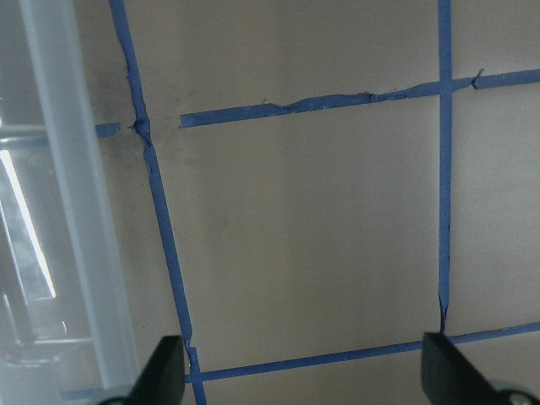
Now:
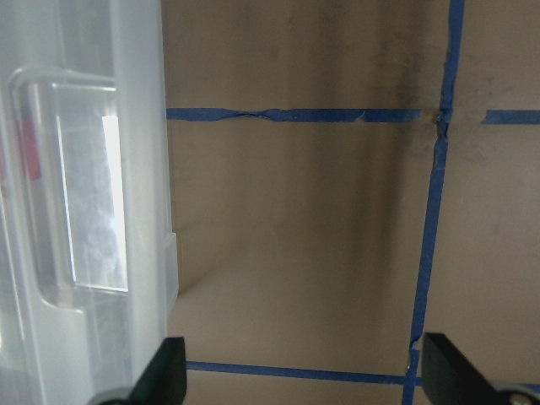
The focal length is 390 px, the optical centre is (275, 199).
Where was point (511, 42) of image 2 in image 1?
[181, 50]
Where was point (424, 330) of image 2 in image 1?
[193, 328]
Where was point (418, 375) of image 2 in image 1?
[201, 371]
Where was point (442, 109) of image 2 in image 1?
[139, 119]
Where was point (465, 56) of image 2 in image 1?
[143, 67]
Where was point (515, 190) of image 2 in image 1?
[230, 184]
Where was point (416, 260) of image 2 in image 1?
[163, 263]
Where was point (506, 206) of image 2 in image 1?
[227, 199]
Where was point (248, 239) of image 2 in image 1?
out of view
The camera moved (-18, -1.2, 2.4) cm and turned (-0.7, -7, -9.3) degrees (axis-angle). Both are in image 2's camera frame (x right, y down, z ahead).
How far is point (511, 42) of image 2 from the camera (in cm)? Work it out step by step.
Same point in image 1: (181, 50)
Lens distortion: small
Corrected for the turn = (181, 50) rotated by (0.7, 7, 9.3) degrees = (255, 38)
Disparity in x = 255 - 511 = -256 px
Pixels from centre = 255 - 275 = -20 px
Depth = (focal length * move right - pixels from centre * move ahead) / disparity = (390 * (-18) - (-20) * 2.4) / (-256) = (-7020 - (-48)) / (-256) = -6972 / (-256) = 27.2 cm
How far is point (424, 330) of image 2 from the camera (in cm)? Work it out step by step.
Same point in image 1: (193, 328)
Lens distortion: small
Corrected for the turn = (193, 328) rotated by (0.7, 7, 9.3) degrees = (223, 309)
Disparity in x = 223 - 424 = -201 px
Pixels from centre = 223 - 275 = -52 px
Depth = (focal length * move right - pixels from centre * move ahead) / disparity = (390 * (-18) - (-52) * 2.4) / (-201) = (-7020 - (-124.8)) / (-201) = -6895.2 / (-201) = 34.3 cm
